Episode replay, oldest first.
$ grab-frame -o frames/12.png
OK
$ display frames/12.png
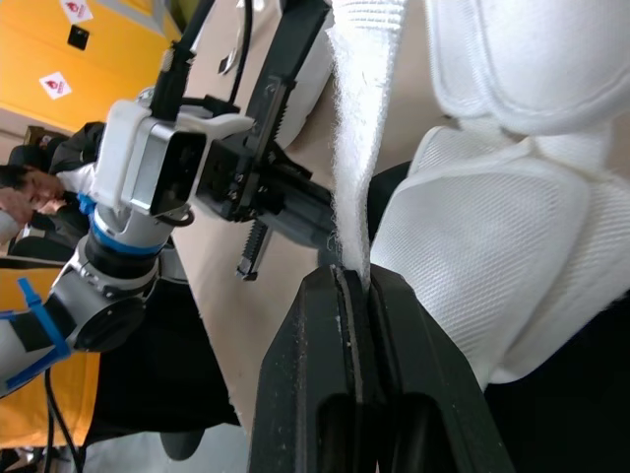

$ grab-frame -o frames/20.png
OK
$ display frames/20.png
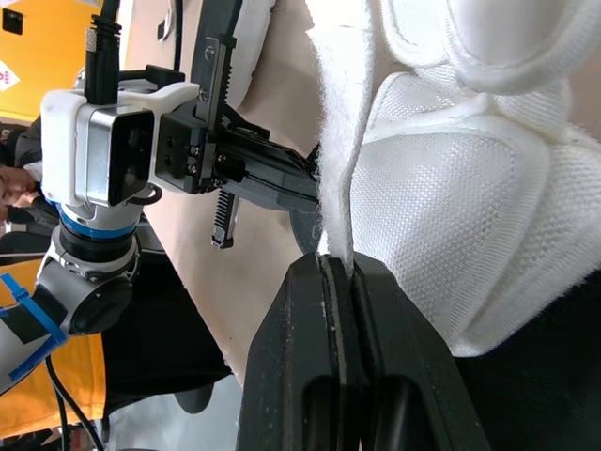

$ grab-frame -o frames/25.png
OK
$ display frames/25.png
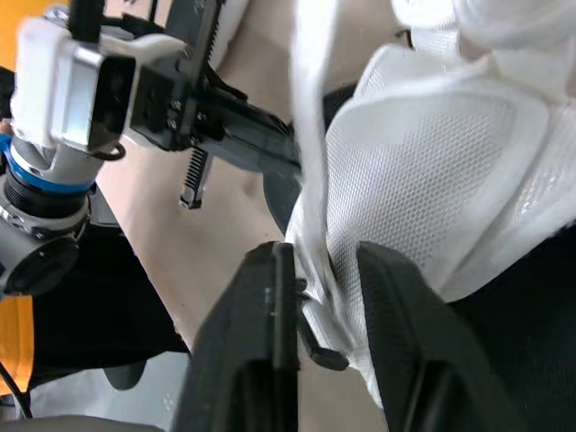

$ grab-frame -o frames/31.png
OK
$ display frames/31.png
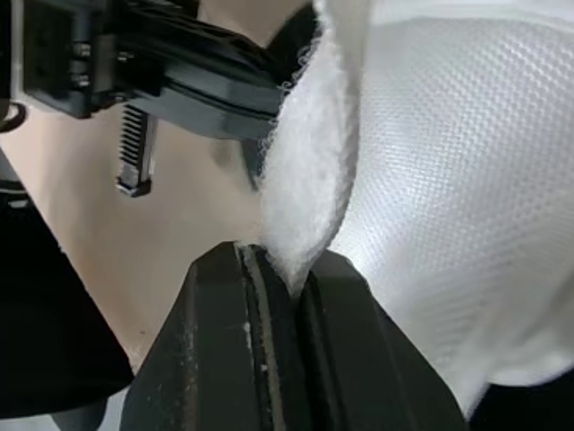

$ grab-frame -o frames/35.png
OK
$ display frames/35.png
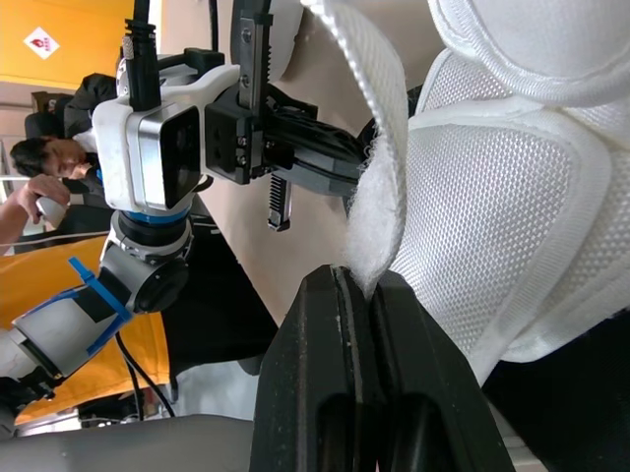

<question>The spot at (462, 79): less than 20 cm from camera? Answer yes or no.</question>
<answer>Yes</answer>
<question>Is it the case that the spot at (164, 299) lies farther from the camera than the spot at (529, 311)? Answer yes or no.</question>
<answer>Yes</answer>
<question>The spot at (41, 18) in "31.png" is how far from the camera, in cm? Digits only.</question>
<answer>18.1</answer>
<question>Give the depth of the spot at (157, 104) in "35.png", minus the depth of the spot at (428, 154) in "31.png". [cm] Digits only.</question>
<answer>3.5</answer>
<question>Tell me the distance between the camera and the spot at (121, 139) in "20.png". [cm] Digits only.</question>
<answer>15.2</answer>
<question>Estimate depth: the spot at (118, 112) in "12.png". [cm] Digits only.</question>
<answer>15.9</answer>
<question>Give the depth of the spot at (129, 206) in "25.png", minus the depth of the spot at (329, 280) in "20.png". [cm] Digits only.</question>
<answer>30.8</answer>
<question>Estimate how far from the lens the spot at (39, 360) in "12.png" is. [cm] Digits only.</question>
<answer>31.4</answer>
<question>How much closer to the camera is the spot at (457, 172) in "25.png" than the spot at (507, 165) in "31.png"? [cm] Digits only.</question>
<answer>2.7</answer>
